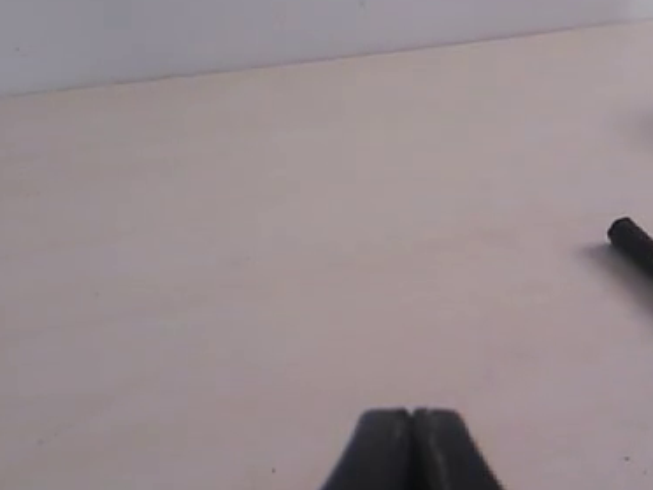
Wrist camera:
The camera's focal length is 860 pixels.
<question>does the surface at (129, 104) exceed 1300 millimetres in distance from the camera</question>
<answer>No</answer>
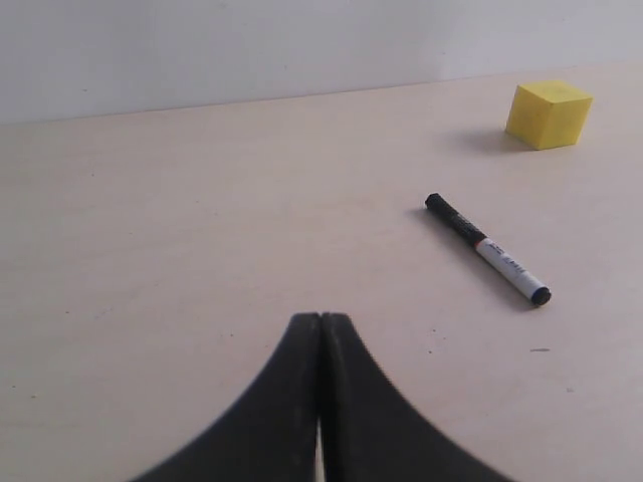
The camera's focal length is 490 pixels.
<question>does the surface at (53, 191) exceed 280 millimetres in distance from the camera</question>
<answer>Yes</answer>
